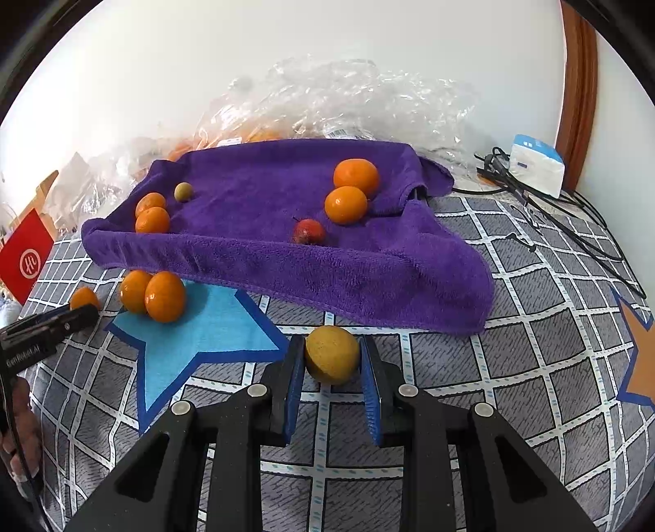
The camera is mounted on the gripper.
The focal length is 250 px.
From the viewpoint of this photo, point (376,361) is 3.6 inches away.
Seen from the camera, point (294,487) lies at a depth of 3.2 inches.
The actual distance between point (338,381) and point (463,128) is close to 15.1 inches.
